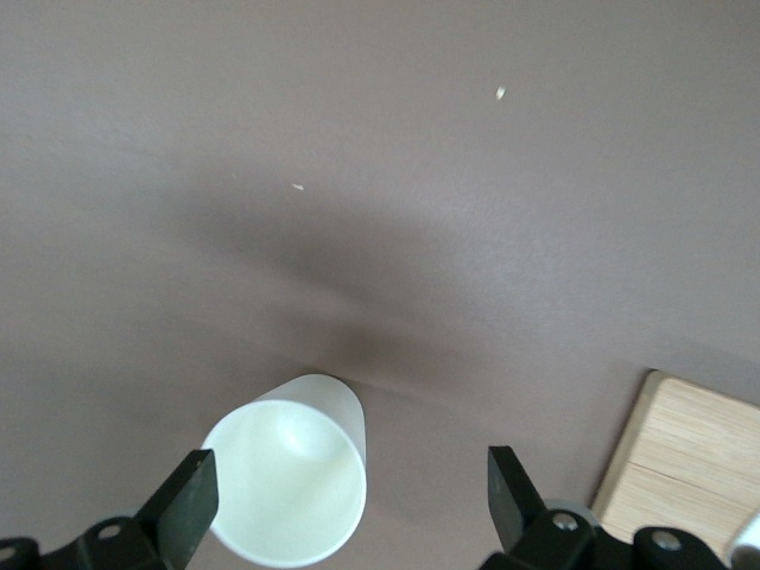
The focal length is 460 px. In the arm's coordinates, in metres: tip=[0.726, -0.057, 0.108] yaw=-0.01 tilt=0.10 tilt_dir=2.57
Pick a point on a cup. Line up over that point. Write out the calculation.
Cup: pixel (291, 448)
Going straight down, the gripper lands at: (378, 375)
Offset right in the image ~ -0.053 m
Offset up in the image ~ -0.044 m
Image right, in the arm's axes = (cos(yaw), sin(yaw)) = (cos(-0.01), sin(-0.01)) = (1.000, -0.010)
Image up, in the arm's axes = (-sin(yaw), cos(yaw)) = (0.010, 1.000)
Move = offset right * image right + offset up * image up = -0.053 * (1.000, -0.010) + (-0.044) * (0.010, 1.000) = (-0.053, -0.043) m
Target = tip + move = (0.726, -0.057) + (-0.053, -0.043) = (0.673, -0.100) m
Length of the move = sqrt((-0.053)**2 + (-0.043)**2) = 0.068 m
Already lined up (within 0.02 m)? 0.068 >= 0.02, so no
